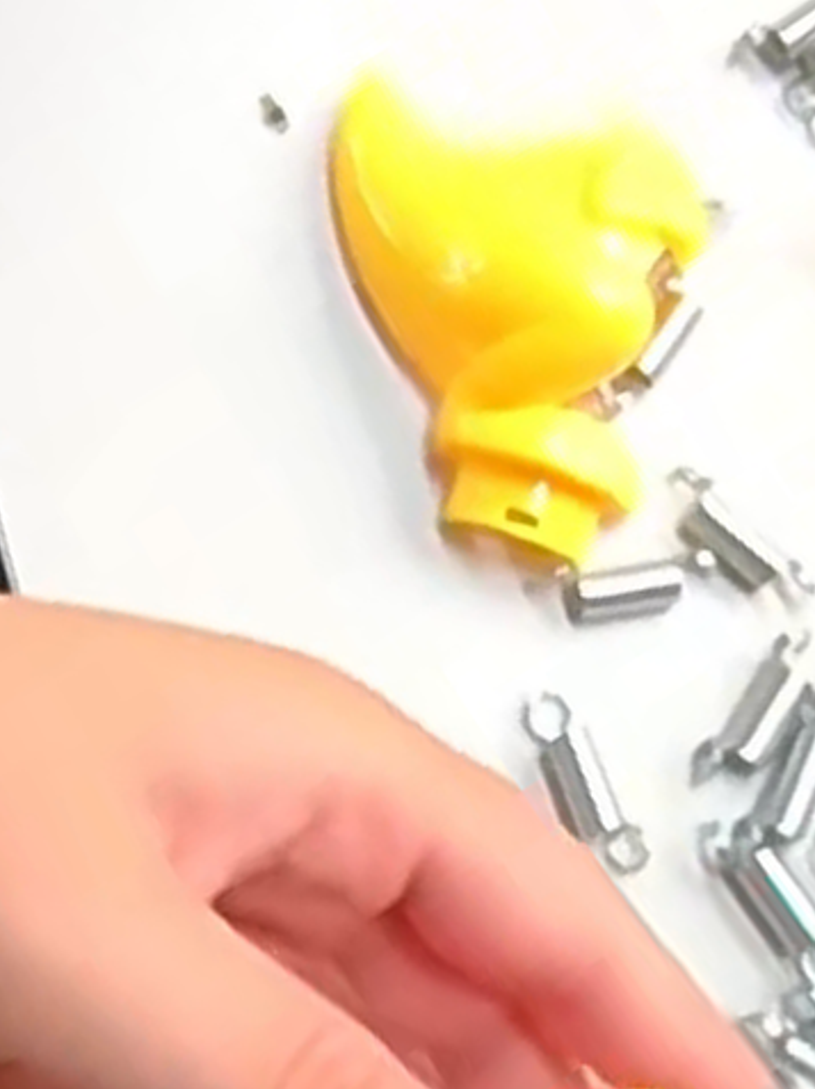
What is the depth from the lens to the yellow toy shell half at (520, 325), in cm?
27.8
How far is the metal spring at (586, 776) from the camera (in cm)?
26.8
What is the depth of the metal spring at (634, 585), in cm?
27.6
